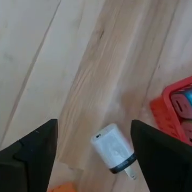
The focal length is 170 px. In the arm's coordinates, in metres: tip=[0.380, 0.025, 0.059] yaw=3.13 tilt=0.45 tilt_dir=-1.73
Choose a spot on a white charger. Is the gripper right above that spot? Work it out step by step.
White charger: pixel (113, 147)
Spot straight below the gripper: (83, 120)
Error right in the picture: about 0.022 m
Error up in the picture: about -0.022 m
Picture right, in the arm's axes = (cos(yaw), sin(yaw)) = (cos(3.13), sin(3.13)) = (-1.000, 0.012)
Picture up, in the arm's axes = (-sin(yaw), cos(yaw)) = (-0.012, -1.000)
Move = error right * picture right + error up * picture up = 0.022 * (-1.000, 0.012) + (-0.022) * (-0.012, -1.000) = (-0.022, 0.022) m
New position = tip + move = (0.380, 0.025) + (-0.022, 0.022) = (0.358, 0.047) m
Distance to move = sqrt((-0.022)^2 + 0.022^2) = 0.031 m
Lined up (within 0.02 m)? 0.031 >= 0.02, so no
